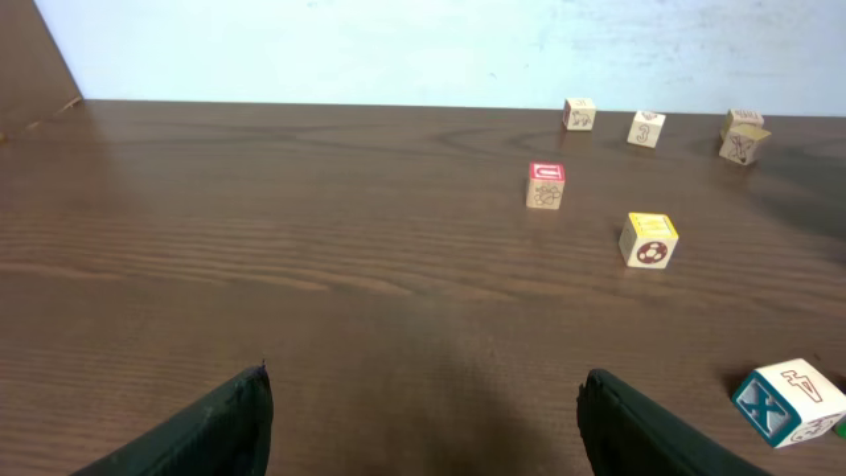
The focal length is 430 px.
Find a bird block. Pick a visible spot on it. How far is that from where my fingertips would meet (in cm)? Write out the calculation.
Where the fingertips would meet: pixel (421, 390), depth ≈ 9.5 cm
Bird block: pixel (788, 401), depth ≈ 20.5 cm
Ahead = object depth − fingertip depth = 20.5 − 9.5 = 11.0 cm
Right of the fingertips ≈ 17.6 cm
Down from the fingertips ≈ 4.5 cm
Distance = √(ahead² + right² + down²) = √(11.0² + 17.6² + 4.5²) = 21.2 cm
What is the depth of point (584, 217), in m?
0.376
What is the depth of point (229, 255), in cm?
34.0
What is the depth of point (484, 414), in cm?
23.5
